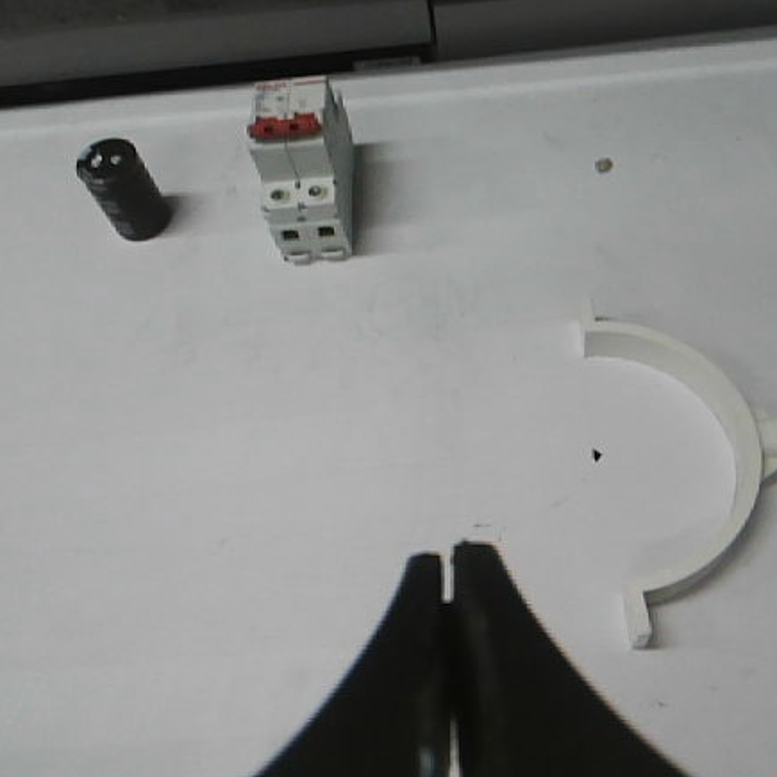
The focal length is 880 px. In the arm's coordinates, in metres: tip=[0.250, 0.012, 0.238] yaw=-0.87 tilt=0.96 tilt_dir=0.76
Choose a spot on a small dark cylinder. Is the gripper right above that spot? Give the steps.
Small dark cylinder: at (111, 167)
Where the gripper would land: below the image
Offset right in the image ≈ -0.180 m
Offset up in the image ≈ 0.285 m
Image right, in the arm's axes = (cos(yaw), sin(yaw)) = (cos(-0.87), sin(-0.87)) = (0.645, -0.764)
Image up, in the arm's axes = (-sin(yaw), cos(yaw)) = (0.764, 0.645)
Move = offset right · image right + offset up · image up = -0.180 · (0.645, -0.764) + 0.285 · (0.764, 0.645) = (0.102, 0.321) m
New position = tip + move = (0.250, 0.012) + (0.102, 0.321) = (0.352, 0.333) m
Length of the move = √(0.102² + 0.321²) = 0.337 m
Lined up (within 0.02 m)? 0.337 ≥ 0.02, so no
